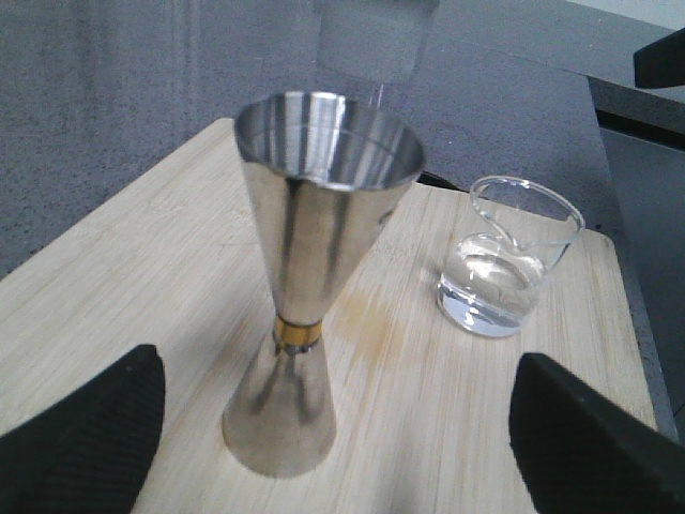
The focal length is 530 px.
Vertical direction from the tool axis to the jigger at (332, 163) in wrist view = up
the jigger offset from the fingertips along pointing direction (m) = 0.044
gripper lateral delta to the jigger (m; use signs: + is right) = -0.002
